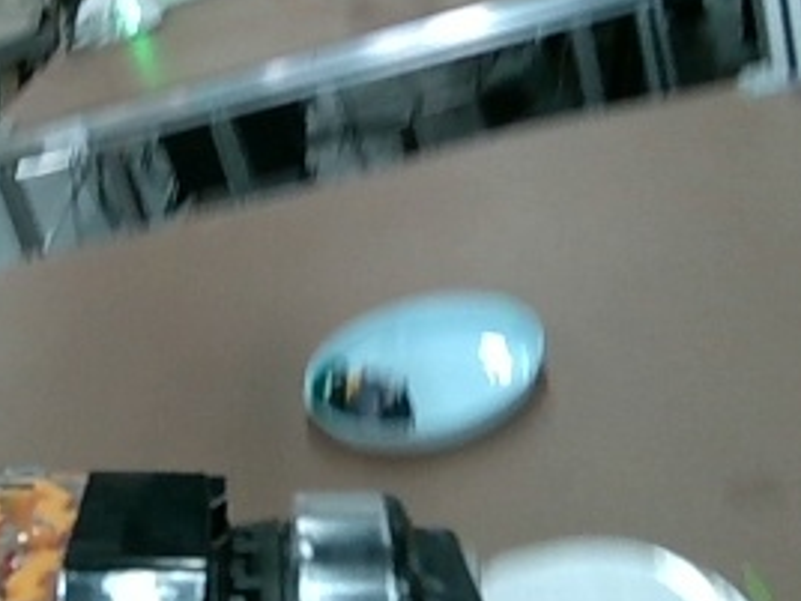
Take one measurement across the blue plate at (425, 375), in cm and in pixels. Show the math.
Actual size ≈ 18.2 cm
Opposite edges: (307, 403), (542, 344)
Apparent size = sqrt((542 - 307)^2 + (403 - 344)^2) = 242 px
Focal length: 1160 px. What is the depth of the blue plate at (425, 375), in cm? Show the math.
Depth = focal length * actual size / apparent size = 1160 * 18.2 / 242 = 87.2 cm
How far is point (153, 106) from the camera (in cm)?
208.3
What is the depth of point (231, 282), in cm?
118.2
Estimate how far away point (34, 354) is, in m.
1.157
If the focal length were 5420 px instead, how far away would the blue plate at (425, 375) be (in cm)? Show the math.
Depth = focal length * actual size / apparent size = 5420 * 18.2 / 242 = 407.6 cm
